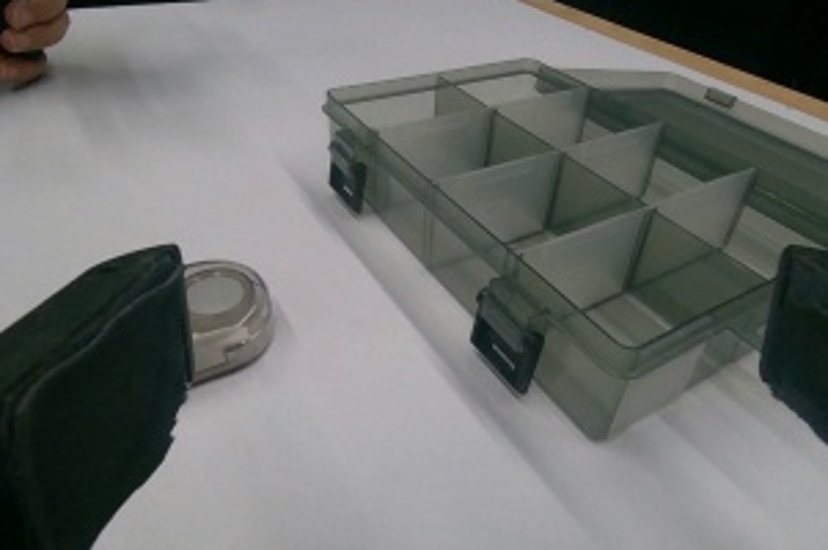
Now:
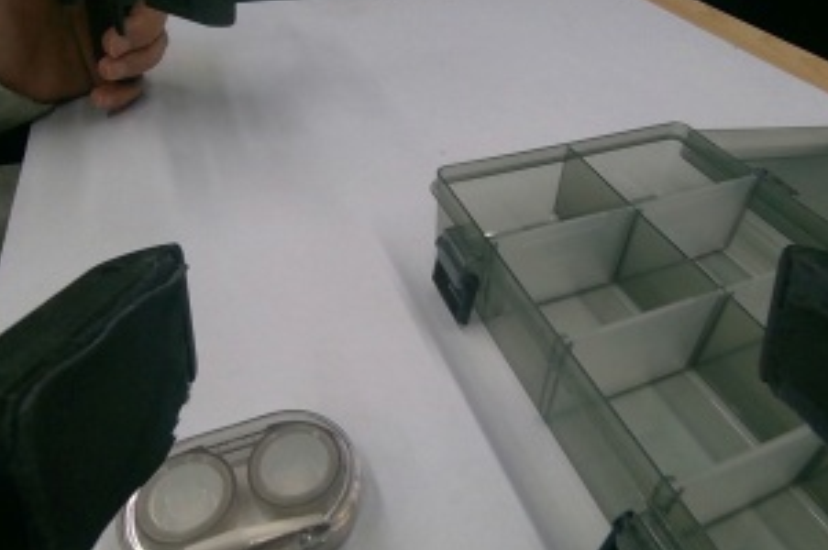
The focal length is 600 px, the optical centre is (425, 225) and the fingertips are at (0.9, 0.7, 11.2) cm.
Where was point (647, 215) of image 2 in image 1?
[502, 112]
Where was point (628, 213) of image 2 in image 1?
[486, 111]
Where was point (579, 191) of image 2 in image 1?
[450, 107]
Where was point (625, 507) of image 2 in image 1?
[485, 285]
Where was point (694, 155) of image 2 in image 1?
[546, 85]
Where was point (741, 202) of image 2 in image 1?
[581, 112]
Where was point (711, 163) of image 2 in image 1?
[558, 87]
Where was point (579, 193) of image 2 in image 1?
[450, 108]
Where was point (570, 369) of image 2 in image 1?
[439, 202]
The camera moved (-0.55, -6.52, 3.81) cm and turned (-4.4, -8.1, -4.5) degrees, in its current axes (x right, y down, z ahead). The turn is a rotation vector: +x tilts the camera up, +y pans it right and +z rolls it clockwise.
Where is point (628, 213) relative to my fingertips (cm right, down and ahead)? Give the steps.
Match in image 1: (486, 111)
Lens distortion: small
Corrected for the turn = (486, 111) rotated by (4.4, 8.1, 4.5) degrees = (587, 68)
Shift in y = 68 - 213 = -145 px
Pixels from centre = 68 - 225 = -157 px
Depth = (focal length * move down - pixels from centre * move ahead) / shift = (600 * (-6.52) - (-157) * 3.81) / (-145) = (-3912 - (-598.17)) / (-145) = -3313.83 / (-145) = 22.9 cm
Right of the camera = (x - centre x) * depth / focal length = (628 - 425) * 22.9 / 600 = 7.7 cm
Down from the camera = (y - centre y) * depth / focal length = (213 - 225) * 22.9 / 600 = -0.5 cm
From the fingertips = (right, down, depth) - fingertips = (7.7, -0.5, 22.9) - (0.9, 0.7, 11.2) = (6.8, -1.2, 11.7) cm
Is that point where the fingertips would close? no
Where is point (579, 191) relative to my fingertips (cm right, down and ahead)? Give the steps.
Match in image 1: (450, 107)
Lens distortion: small
Corrected for the turn = (450, 107) rotated by (4.4, 8.1, 4.5) degrees = (549, 62)
Shift in y = 62 - 191 = -129 px
Pixels from centre = 62 - 225 = -163 px
Depth = (focal length * move down - pixels from centre * move ahead) / shift = (600 * (-6.52) - (-163) * 3.81) / (-129) = (-3912 - (-621.03)) / (-129) = -3290.97 / (-129) = 25.5 cm
Right of the camera = (x - centre x) * depth / focal length = (579 - 425) * 25.5 / 600 = 6.5 cm
Down from the camera = (y - centre y) * depth / focal length = (191 - 225) * 25.5 / 600 = -1.4 cm
From the fingertips = (right, down, depth) - fingertips = (6.5, -1.4, 25.5) - (0.9, 0.7, 11.2) = (5.6, -2.1, 14.3) cm
Is that point where the fingertips would close? no
